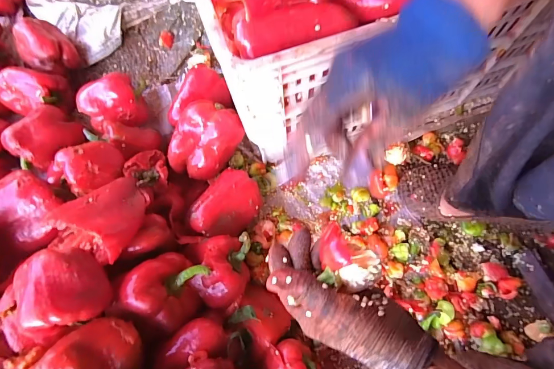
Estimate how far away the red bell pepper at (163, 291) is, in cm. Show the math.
Endpoints: (113, 305), (201, 305)
True span ≈ 11.1 cm
Apparent span = 201 − 113 = 88 px
Focal length ≈ 340 px
Distance from the camera = focal length × true span ÷ apparent span = 340 × 11.1 ÷ 88 = 42.9 cm
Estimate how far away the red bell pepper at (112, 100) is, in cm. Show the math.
Endpoints: (76, 104), (145, 104)
True span ≈ 12.0 cm
Apparent span = 145 − 76 = 69 px
Distance from the camera = focal length × true span ÷ apparent span = 340 × 12.0 ÷ 69 = 59.1 cm
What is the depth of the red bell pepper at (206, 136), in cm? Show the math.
Endpoints: (220, 105), (190, 178)
True span ≈ 12.3 cm
Apparent span = √((220 − 190)² + (178 − 105)²) = 79 px
Distance from the camera = focal length × true span ÷ apparent span = 340 × 12.3 ÷ 79 = 52.9 cm
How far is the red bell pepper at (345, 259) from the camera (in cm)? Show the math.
Endpoints: (321, 232), (378, 279)
True span ≈ 6.3 cm
Apparent span = √((378 − 321)² + (279 − 232)²) = 74 px
Distance from the camera = focal length × true span ÷ apparent span = 340 × 6.3 ÷ 74 = 28.9 cm
